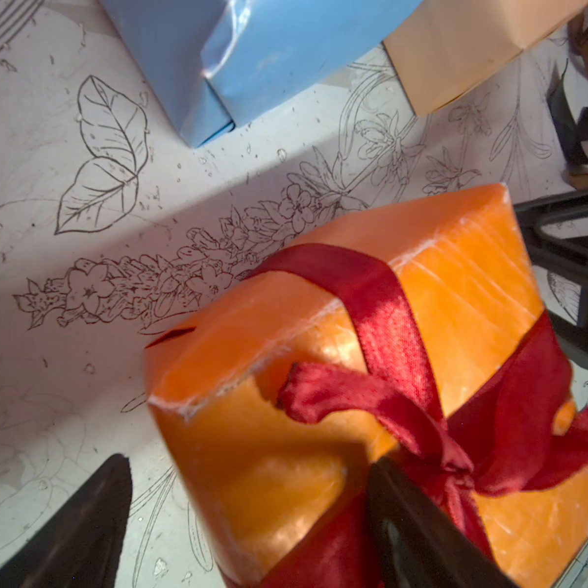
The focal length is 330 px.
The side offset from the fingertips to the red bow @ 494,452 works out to 70 mm to the right.
